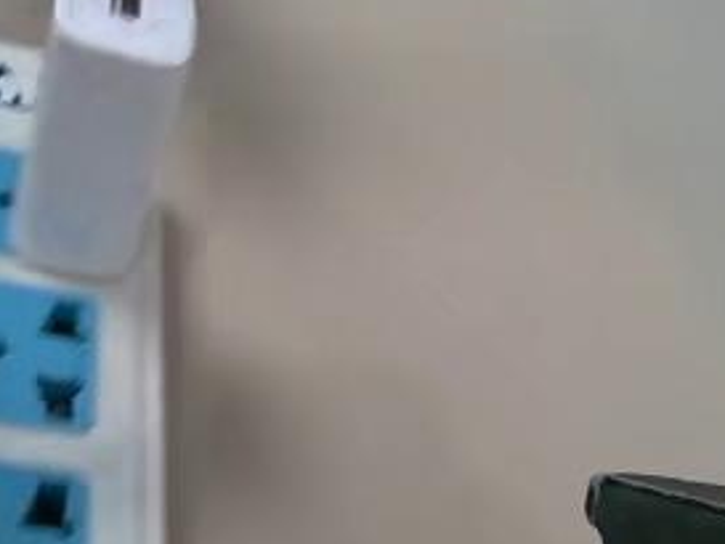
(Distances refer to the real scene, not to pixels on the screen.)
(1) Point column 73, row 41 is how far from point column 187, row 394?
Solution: Roughly 3.2 inches
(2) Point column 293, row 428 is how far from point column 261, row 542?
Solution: Roughly 1.3 inches
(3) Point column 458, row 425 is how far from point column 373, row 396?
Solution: Roughly 0.9 inches
